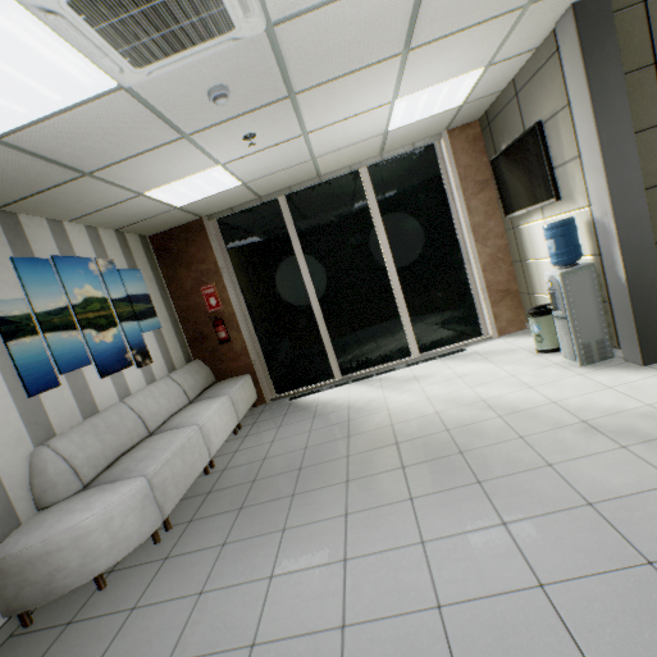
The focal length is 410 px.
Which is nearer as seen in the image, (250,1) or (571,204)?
(250,1)

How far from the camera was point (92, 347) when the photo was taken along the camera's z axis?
4590mm

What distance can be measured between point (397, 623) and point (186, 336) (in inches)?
234

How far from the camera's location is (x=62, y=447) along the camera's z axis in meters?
3.54

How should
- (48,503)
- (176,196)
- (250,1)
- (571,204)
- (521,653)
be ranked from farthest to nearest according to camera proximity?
(176,196) > (571,204) > (48,503) > (250,1) > (521,653)

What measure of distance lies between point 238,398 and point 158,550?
2.91 metres

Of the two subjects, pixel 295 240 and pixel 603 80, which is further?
pixel 295 240

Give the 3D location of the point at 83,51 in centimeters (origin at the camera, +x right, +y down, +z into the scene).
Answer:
(-131, -147, 225)

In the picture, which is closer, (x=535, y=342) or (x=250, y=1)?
(x=250, y=1)

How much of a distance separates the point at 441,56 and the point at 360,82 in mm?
764

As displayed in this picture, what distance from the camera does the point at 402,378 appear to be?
6.08m

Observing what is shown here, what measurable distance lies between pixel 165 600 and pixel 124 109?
343cm

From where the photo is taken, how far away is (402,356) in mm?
7062

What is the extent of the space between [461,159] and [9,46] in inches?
227

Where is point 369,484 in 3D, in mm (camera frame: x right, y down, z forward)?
(338, 1311, 3352)

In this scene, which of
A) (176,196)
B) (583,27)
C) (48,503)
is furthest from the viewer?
(176,196)

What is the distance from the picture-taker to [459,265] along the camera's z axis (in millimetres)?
6820

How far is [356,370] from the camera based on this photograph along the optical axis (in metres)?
7.14

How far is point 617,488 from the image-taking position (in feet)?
8.05

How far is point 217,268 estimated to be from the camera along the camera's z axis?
6.87 meters

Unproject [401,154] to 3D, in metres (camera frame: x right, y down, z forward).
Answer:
(1.14, -2.72, 6.65)

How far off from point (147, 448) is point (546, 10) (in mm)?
5362

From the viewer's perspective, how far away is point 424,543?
8.09 ft
